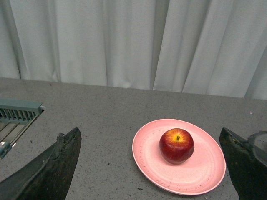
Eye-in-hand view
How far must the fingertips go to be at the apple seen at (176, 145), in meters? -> The fingertips are 0.293 m from the apple seen at (176, 145).
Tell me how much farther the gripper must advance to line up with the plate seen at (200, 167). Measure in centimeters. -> About 18.9 cm along the axis.
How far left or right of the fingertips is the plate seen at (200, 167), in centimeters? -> Should be 15.3 cm to the right.
